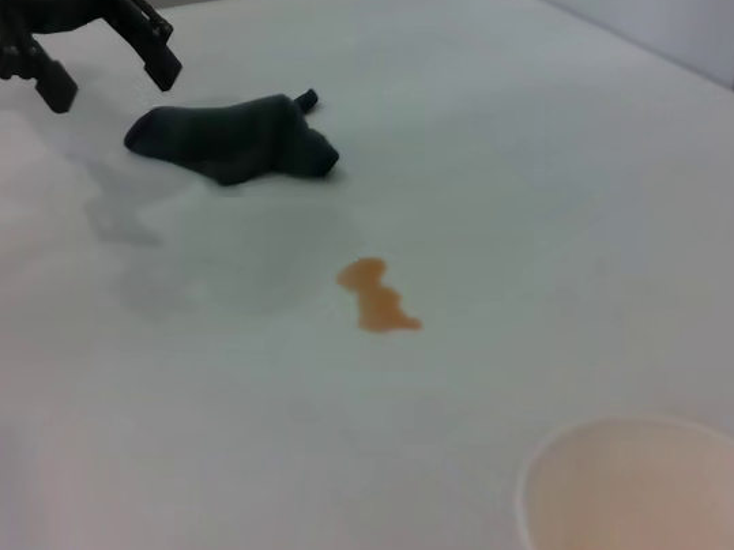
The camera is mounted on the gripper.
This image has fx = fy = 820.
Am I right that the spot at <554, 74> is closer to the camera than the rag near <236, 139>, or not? No.
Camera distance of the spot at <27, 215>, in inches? I'd estimate 19.0 in.
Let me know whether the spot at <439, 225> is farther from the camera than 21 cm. Yes.
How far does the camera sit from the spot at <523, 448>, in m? Depth: 0.329 m.
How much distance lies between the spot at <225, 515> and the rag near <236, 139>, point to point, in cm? About 26.5 cm.
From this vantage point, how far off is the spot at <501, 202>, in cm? Roughly 48.4 cm from the viewpoint.
